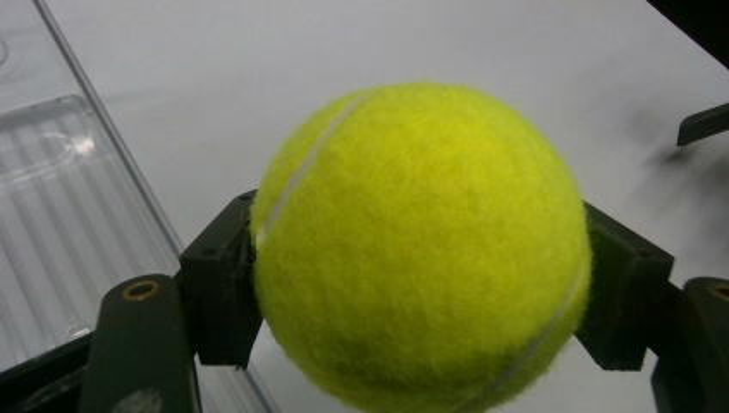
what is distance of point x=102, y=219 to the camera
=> roughly 7.4 inches
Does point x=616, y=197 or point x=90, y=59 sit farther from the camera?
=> point x=616, y=197
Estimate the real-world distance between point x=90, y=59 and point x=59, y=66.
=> roughly 0.6 inches
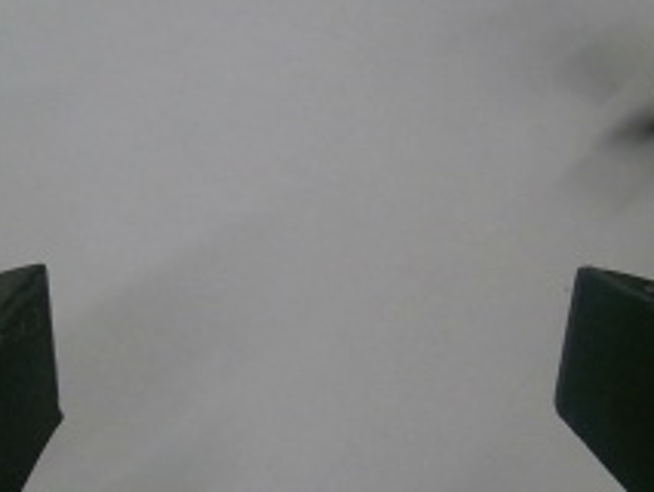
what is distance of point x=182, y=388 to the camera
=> roughly 7.2 inches
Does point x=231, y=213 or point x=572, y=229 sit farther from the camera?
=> point x=572, y=229
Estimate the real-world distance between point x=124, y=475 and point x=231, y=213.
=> roughly 3.7 inches
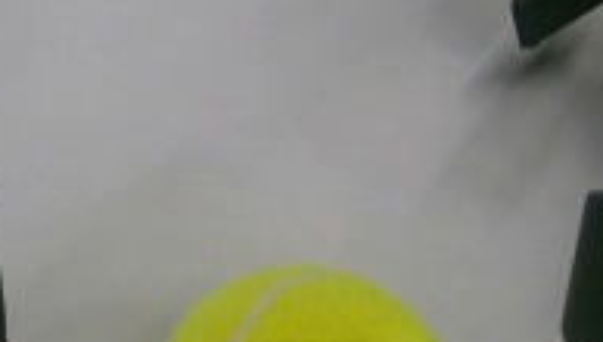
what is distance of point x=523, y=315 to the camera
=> roughly 8.8 inches
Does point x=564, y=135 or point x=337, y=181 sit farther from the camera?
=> point x=564, y=135
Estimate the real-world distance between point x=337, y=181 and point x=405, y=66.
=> roughly 2.5 inches
